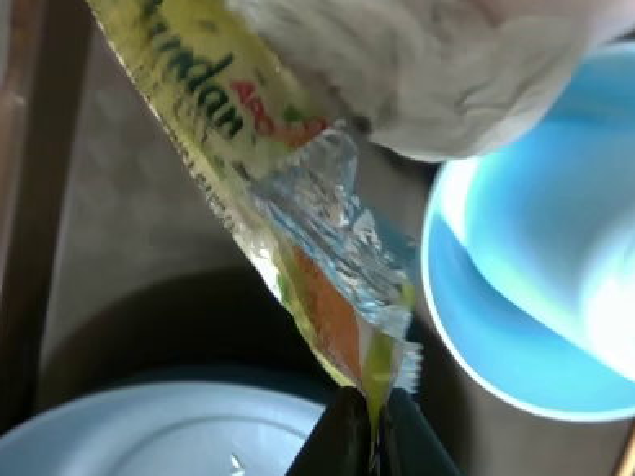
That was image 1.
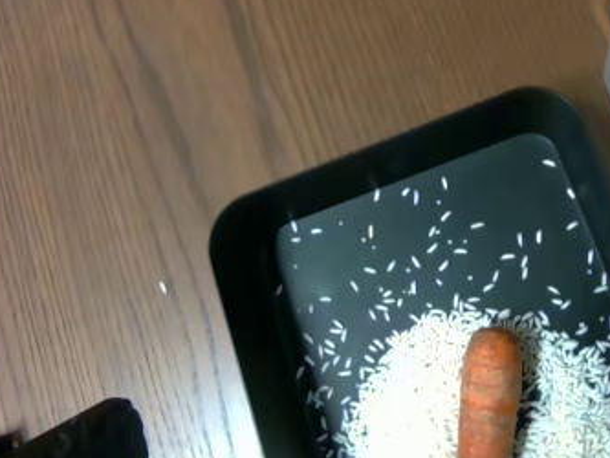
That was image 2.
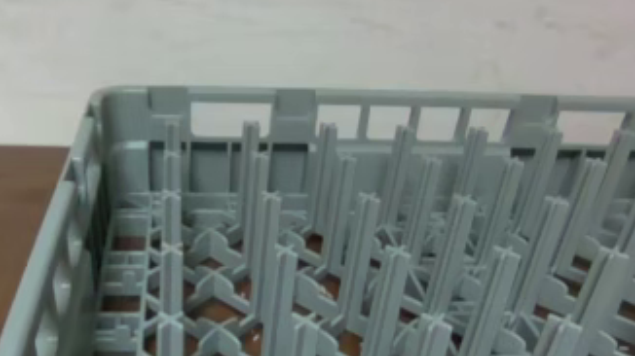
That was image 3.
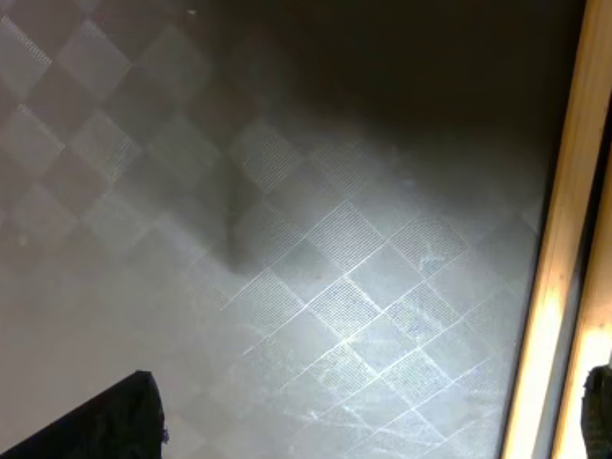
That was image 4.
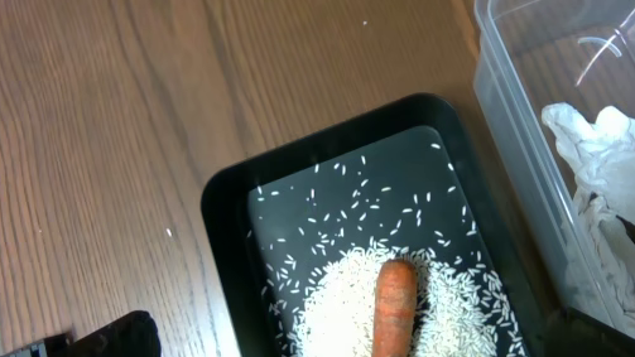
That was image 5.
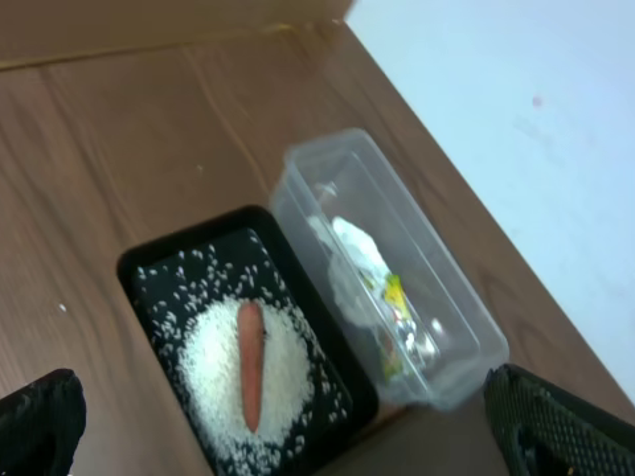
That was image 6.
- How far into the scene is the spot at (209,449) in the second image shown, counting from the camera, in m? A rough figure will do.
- 0.33 meters
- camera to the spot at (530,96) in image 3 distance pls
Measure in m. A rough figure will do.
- 0.50 meters
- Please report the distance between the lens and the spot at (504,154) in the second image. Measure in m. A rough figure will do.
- 0.29 meters
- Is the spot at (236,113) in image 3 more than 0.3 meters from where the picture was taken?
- yep
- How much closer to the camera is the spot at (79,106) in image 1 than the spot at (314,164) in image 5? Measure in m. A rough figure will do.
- 0.12 meters
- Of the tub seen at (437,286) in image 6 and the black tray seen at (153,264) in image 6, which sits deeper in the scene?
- the tub
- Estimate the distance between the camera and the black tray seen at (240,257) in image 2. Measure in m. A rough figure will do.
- 0.31 meters
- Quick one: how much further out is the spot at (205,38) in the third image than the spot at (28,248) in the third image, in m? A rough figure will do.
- 0.15 meters
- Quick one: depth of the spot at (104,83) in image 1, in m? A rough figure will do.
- 0.19 meters
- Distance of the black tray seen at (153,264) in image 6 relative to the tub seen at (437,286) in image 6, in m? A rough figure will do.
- 0.34 meters
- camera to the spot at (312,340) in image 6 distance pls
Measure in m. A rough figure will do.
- 0.50 meters
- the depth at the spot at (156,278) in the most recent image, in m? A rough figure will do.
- 0.45 meters
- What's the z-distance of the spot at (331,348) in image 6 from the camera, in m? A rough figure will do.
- 0.50 meters
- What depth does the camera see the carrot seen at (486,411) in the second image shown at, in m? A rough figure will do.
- 0.26 meters
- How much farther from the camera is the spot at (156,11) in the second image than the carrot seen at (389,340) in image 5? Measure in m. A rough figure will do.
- 0.12 meters
